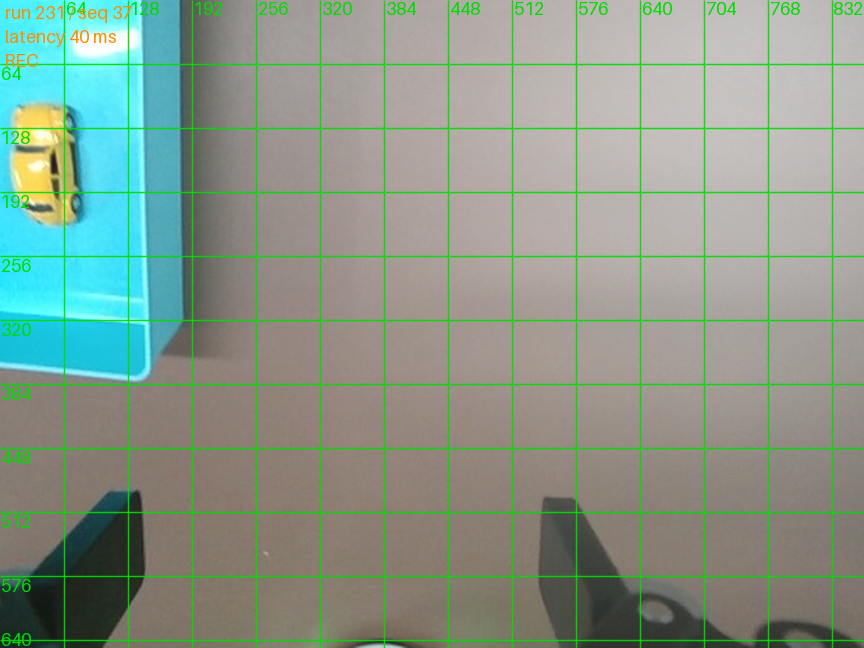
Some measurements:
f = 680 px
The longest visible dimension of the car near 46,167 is 0.103 m.
